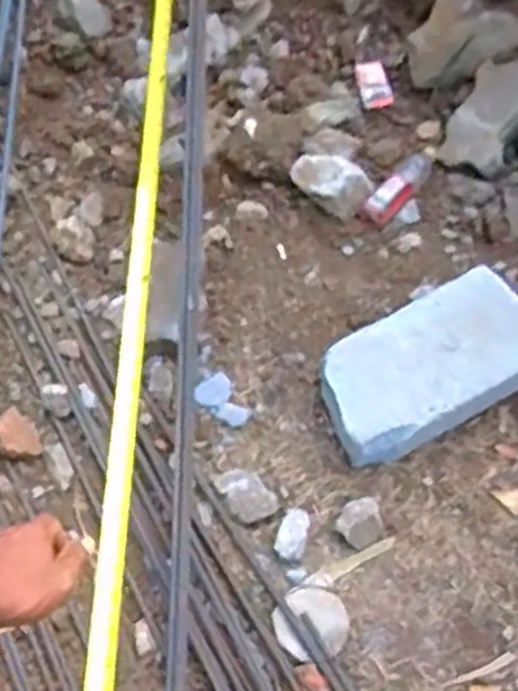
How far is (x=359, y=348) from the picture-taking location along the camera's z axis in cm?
140.6

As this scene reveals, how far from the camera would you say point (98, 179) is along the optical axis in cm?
169.5

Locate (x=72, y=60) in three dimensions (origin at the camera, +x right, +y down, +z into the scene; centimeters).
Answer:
(-41.3, -62.3, 183.8)

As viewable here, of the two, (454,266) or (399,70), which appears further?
(399,70)

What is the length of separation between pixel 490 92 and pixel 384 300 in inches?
19.10

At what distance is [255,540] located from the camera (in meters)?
1.297

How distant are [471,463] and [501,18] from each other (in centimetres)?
90.1

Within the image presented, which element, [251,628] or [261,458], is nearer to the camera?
[251,628]

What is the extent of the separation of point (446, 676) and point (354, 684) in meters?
0.141

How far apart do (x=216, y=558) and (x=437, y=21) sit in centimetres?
118.4

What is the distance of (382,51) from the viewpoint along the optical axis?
6.142 ft

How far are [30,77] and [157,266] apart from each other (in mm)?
592

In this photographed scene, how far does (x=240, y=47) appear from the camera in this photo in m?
1.909

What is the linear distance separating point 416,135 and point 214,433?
813 mm

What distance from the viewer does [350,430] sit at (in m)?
1.337

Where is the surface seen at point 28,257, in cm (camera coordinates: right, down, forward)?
(-44.8, -17.0, 157.6)

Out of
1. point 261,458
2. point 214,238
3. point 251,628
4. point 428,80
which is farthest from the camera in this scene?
point 428,80

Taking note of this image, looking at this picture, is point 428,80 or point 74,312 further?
point 428,80

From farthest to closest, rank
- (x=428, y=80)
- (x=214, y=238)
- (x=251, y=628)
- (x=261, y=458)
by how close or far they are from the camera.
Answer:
(x=428, y=80) → (x=214, y=238) → (x=261, y=458) → (x=251, y=628)

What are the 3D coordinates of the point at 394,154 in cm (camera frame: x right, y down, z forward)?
(27.7, -39.0, 178.1)

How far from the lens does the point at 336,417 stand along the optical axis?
1376 mm

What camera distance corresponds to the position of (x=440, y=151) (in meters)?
1.740

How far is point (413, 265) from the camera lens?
1640mm
